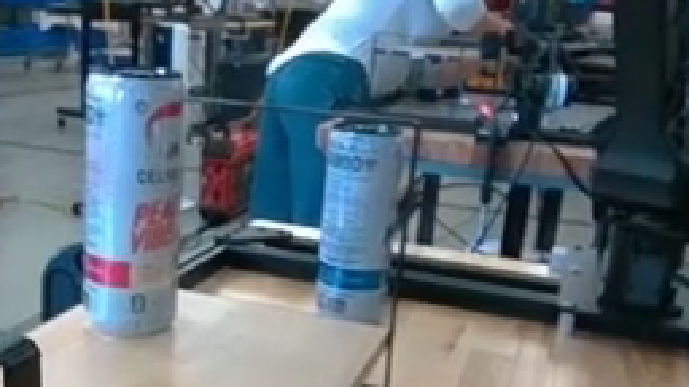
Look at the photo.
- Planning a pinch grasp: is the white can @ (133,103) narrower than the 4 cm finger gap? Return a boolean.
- false
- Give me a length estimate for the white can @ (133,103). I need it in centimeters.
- 15.6 cm
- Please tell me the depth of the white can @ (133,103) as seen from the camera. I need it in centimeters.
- 49.4 cm
